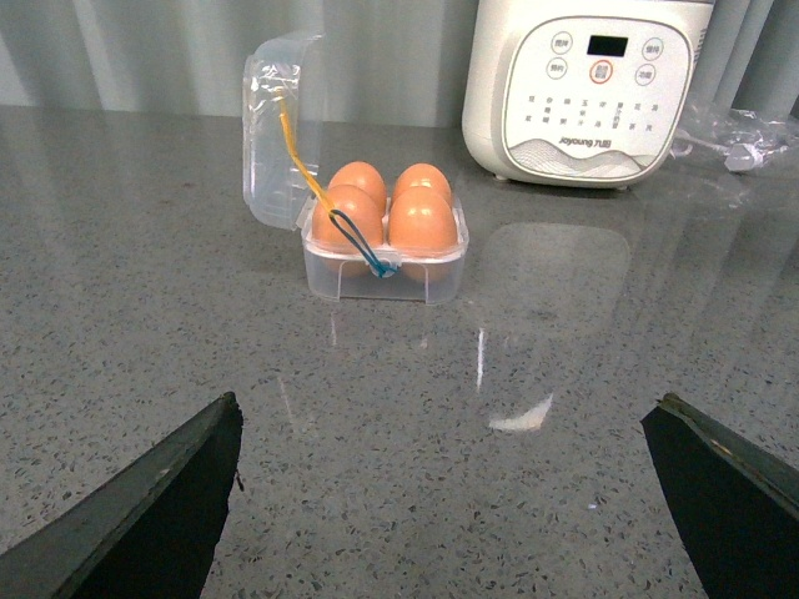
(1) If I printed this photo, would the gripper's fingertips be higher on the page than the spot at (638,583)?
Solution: yes
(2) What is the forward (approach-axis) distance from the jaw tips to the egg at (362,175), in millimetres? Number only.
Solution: 240
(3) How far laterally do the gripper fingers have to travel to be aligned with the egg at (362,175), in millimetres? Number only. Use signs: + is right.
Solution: -32
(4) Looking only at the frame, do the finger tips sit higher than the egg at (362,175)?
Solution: no
